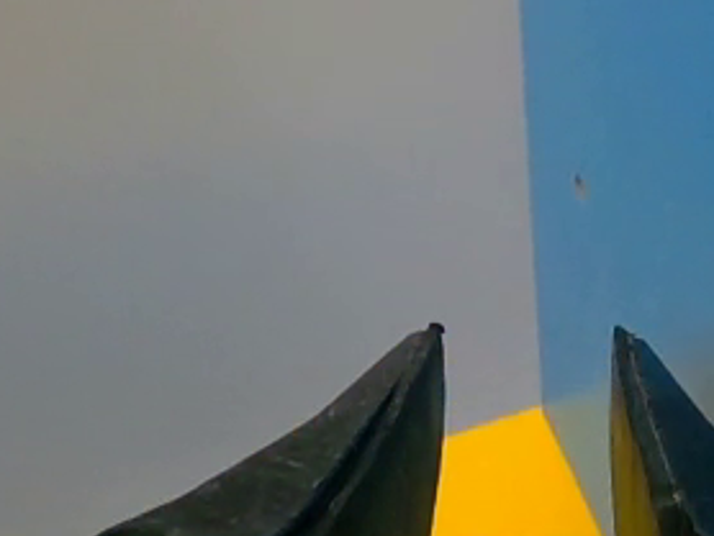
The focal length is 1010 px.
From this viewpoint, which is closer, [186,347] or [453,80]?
[453,80]

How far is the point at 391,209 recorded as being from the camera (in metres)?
0.41

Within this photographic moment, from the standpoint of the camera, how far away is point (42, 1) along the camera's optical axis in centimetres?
33.0

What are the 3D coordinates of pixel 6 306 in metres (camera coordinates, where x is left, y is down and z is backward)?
(0.128, 0.014, -0.410)

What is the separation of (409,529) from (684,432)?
33mm

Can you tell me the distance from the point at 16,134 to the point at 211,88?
0.06 metres

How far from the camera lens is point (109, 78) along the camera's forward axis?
35.1 cm

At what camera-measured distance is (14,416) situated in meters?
0.45

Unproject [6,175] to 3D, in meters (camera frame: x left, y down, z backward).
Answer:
(0.116, -0.032, -0.370)

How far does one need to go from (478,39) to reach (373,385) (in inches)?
10.40

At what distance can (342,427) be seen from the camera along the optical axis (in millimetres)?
108

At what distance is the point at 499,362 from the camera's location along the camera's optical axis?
48.7cm

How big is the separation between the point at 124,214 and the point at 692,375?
0.26 meters

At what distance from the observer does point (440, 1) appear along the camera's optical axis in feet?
1.15

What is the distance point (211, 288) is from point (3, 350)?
0.08m

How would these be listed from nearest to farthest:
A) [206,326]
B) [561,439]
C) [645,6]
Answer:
[645,6] < [561,439] < [206,326]

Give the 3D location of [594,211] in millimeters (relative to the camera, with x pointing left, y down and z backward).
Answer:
(-51, -12, -211)

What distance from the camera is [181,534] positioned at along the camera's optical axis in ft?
0.27

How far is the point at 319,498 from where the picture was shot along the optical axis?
0.290 feet

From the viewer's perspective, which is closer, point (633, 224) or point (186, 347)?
point (633, 224)

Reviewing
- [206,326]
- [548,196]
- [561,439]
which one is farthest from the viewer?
[206,326]

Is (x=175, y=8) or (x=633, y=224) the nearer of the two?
(x=633, y=224)

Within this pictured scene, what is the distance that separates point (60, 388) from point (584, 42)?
317mm
